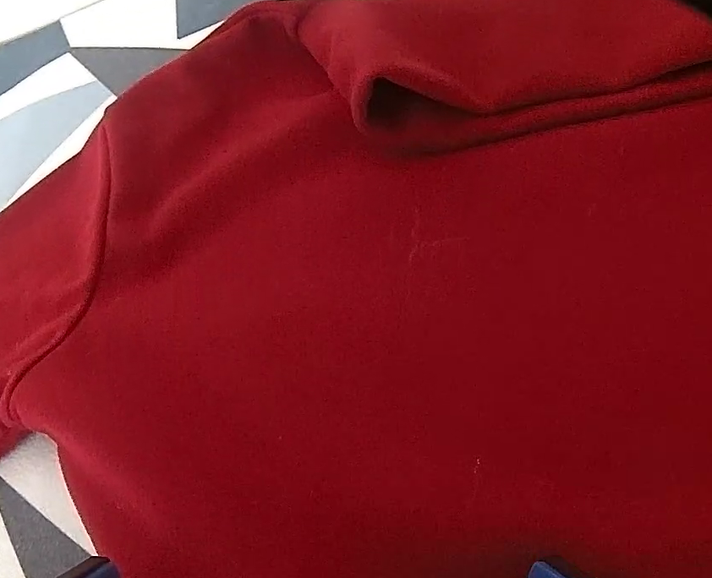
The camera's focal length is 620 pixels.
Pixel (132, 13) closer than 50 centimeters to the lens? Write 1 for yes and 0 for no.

1

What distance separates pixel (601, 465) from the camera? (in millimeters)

163 millimeters

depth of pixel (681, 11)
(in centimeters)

22.6 centimeters

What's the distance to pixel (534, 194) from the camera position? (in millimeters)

219 millimeters

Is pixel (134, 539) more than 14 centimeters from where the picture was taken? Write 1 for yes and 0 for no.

1

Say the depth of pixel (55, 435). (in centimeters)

20.8 centimeters

